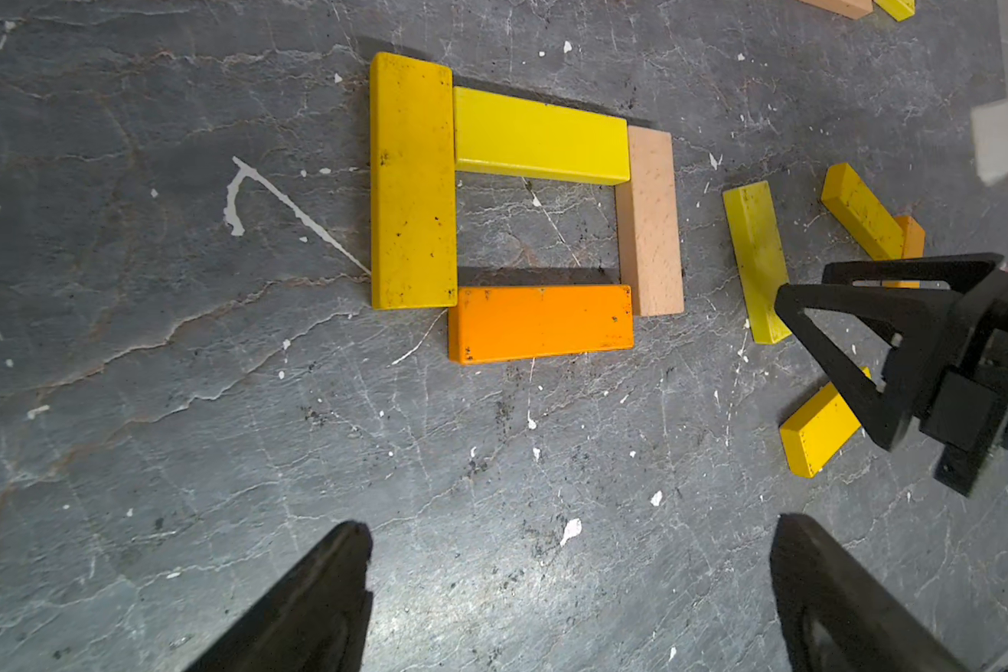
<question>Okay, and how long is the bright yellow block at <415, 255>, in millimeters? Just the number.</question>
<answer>88</answer>
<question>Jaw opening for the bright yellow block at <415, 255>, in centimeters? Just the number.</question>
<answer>3.0</answer>
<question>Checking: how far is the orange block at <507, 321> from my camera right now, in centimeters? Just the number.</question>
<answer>20.8</answer>
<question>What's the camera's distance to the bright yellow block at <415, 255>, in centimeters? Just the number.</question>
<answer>18.9</answer>
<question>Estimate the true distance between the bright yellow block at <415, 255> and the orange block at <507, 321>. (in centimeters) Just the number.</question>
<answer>4.5</answer>
